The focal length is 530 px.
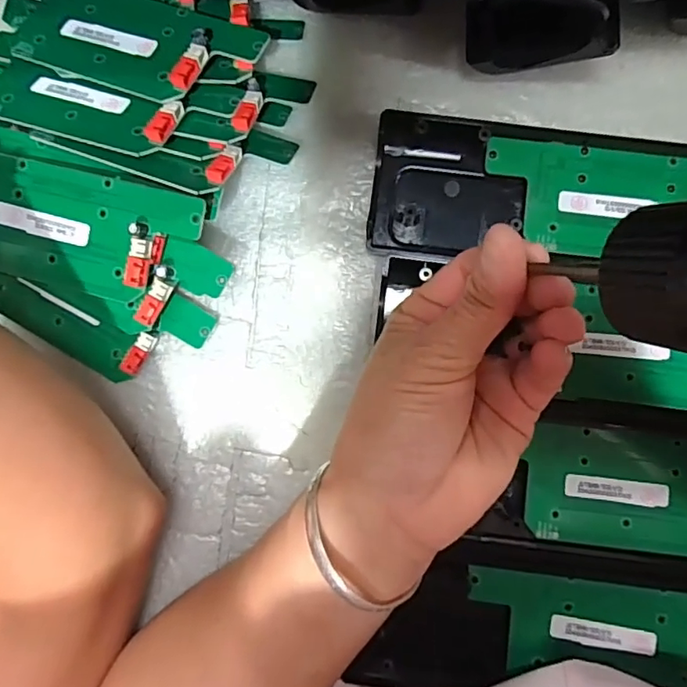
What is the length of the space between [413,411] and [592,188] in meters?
0.160

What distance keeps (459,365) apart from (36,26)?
25.9 cm

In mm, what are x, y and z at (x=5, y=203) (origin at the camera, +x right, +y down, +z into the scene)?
(-159, -67, 252)

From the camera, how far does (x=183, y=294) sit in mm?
273

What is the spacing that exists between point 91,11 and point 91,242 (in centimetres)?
11.5

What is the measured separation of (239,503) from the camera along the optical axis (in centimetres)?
27.6

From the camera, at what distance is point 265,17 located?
0.890ft

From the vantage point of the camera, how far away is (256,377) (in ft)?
0.904

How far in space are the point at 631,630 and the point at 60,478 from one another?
0.855 ft

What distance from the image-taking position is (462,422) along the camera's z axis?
0.611ft

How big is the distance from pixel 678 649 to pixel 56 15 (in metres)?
0.425

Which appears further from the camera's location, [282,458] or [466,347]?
[282,458]

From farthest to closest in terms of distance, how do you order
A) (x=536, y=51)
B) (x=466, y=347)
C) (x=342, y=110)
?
1. (x=342, y=110)
2. (x=536, y=51)
3. (x=466, y=347)

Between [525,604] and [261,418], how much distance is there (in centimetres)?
15.5

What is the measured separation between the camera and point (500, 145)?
255 mm

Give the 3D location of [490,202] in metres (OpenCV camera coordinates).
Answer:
(0.076, -0.073, 0.265)

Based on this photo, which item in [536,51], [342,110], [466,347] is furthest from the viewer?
[342,110]

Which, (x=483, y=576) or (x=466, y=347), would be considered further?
(x=483, y=576)

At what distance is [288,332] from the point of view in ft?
0.899

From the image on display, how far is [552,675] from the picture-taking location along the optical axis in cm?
24.7

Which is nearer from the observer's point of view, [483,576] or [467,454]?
[467,454]

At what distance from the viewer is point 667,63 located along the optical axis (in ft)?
0.846

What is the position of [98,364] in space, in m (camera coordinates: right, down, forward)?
(-0.124, 0.010, 0.277)
